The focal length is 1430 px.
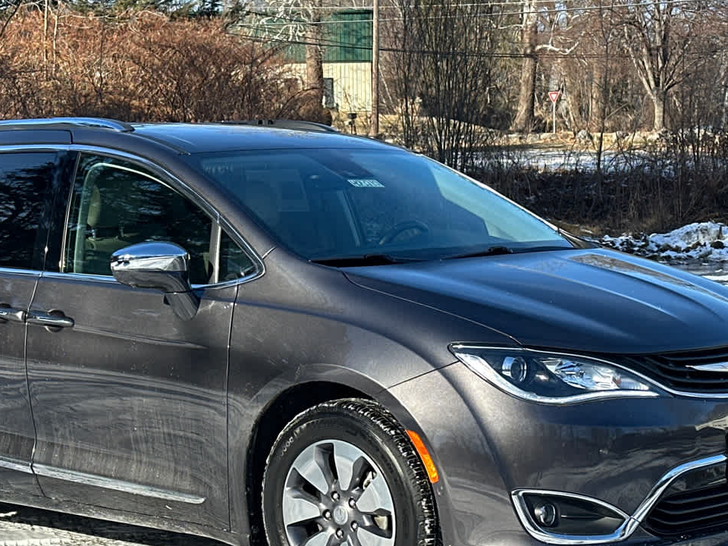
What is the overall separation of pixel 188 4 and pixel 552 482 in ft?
113

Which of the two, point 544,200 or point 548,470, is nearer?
point 548,470

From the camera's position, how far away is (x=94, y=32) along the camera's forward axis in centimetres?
2492

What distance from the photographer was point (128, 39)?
2427 centimetres

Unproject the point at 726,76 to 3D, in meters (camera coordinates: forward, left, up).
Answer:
(36.40, -9.01, 4.87)

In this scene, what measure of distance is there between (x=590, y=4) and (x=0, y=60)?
41575 millimetres

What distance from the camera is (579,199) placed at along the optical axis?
23.9m

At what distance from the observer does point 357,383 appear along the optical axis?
4.64 m

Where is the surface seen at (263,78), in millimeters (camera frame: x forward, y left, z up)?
(24333, 1703, 3291)

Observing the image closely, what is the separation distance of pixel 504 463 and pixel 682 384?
2.15 feet

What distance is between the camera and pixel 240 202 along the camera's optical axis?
208 inches

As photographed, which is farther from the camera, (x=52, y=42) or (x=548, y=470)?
(x=52, y=42)

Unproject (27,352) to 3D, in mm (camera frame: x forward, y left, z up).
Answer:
(5510, 1307, -307)

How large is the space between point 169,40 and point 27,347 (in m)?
18.9

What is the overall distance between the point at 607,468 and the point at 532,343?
44cm

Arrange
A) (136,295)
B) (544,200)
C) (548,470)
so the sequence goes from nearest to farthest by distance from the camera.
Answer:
1. (548,470)
2. (136,295)
3. (544,200)

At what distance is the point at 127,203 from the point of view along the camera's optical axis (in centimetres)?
554

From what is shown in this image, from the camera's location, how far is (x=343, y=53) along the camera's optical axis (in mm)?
68806

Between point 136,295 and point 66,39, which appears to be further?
point 66,39

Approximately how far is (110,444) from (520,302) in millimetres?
1651

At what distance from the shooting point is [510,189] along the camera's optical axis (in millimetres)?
24018

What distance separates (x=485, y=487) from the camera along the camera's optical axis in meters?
4.44

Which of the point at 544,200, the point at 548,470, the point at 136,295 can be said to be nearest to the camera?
the point at 548,470
